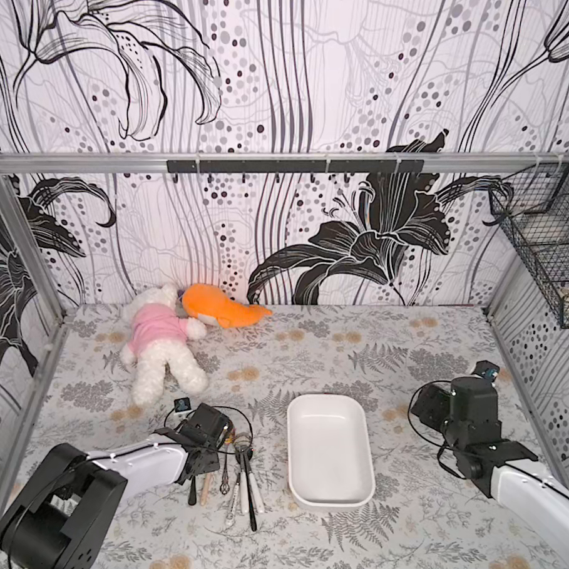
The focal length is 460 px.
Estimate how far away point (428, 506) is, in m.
0.895
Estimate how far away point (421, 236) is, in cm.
110.2
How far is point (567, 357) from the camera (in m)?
0.999
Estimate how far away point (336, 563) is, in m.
0.829
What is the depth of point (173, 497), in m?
0.914
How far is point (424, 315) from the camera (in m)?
1.235
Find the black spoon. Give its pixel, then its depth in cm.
(248, 499), 90.0 cm
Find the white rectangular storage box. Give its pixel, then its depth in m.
(329, 462), 0.944 m
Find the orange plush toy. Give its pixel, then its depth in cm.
(206, 301), 116.9 cm
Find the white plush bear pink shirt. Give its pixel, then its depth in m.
(158, 338), 1.049 m
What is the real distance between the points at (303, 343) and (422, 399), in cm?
40.9
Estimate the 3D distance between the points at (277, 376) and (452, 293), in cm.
55.2
